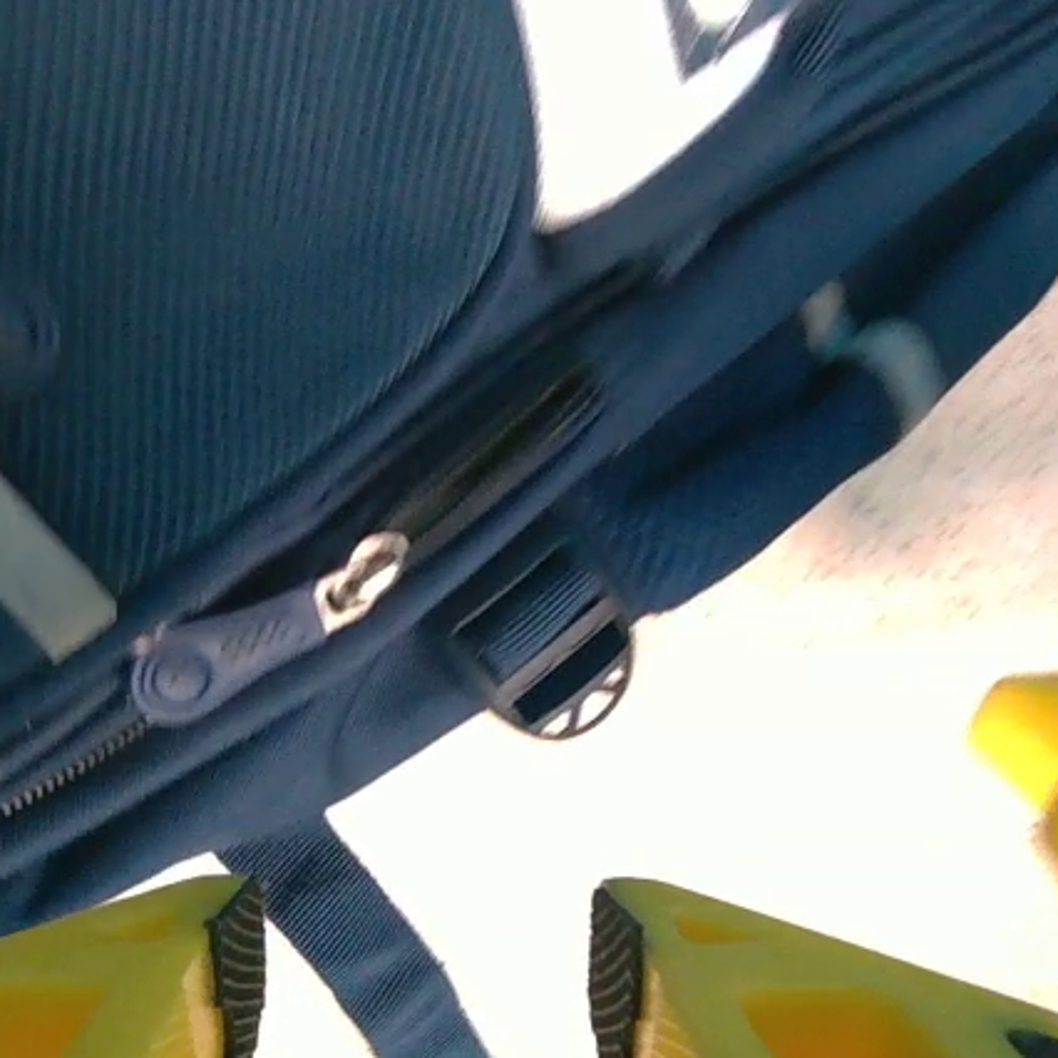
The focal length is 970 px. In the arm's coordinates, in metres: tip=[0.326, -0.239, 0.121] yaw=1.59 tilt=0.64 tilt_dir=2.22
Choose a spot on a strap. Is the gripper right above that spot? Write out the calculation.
Strap: pixel (373, 967)
Spot straight below the gripper: (218, 762)
Offset right in the image ≈ 0.048 m
Offset up in the image ≈ -0.066 m
Image right, in the arm's axes = (cos(yaw), sin(yaw)) = (cos(1.59), sin(1.59)) = (-0.019, 1.000)
Image up, in the arm's axes = (-sin(yaw), cos(yaw)) = (-1.000, -0.019)
Move = offset right × image right + offset up × image up = 0.048 × (-0.019, 1.000) + (-0.066) × (-1.000, -0.019) = (0.065, 0.049) m
New position = tip + move = (0.326, -0.239) + (0.065, 0.049) = (0.391, -0.190) m
Length of the move = √(0.065² + 0.049²) = 0.081 m
Lined up (within 0.02 m)? 0.081 ≥ 0.02, so no
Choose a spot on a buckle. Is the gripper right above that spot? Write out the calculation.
Buckle: pixel (557, 669)
Spot straight below the gripper: (218, 762)
Offset right in the image ≈ 0.063 m
Offset up in the image ≈ 0.008 m
Image right, in the arm's axes = (cos(yaw), sin(yaw)) = (cos(1.59), sin(1.59)) = (-0.019, 1.000)
Image up, in the arm's axes = (-sin(yaw), cos(yaw)) = (-1.000, -0.019)
Move = offset right × image right + offset up × image up = 0.063 × (-0.019, 1.000) + 0.008 × (-1.000, -0.019) = (-0.009, 0.063) m
New position = tip + move = (0.326, -0.239) + (-0.009, 0.063) = (0.317, -0.176) m
Length of the move = √((-0.009)² + 0.063²) = 0.064 m
Lined up (within 0.02 m)? 0.064 ≥ 0.02, so no
